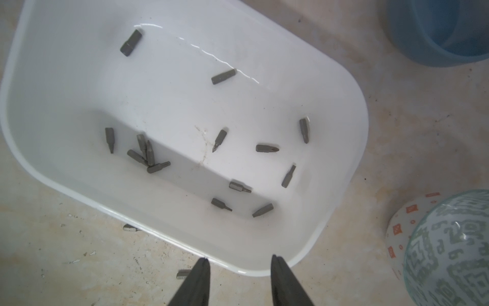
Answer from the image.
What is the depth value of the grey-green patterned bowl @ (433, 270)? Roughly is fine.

The distance between the lens and the grey-green patterned bowl is 14 cm.

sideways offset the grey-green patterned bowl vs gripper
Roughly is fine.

The left/right displacement of the grey-green patterned bowl relative to the tool tip is 15 cm to the right.

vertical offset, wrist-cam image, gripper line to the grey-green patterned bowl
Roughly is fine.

In the gripper frame, the vertical correction needed to align with the grey-green patterned bowl is 5 cm down.

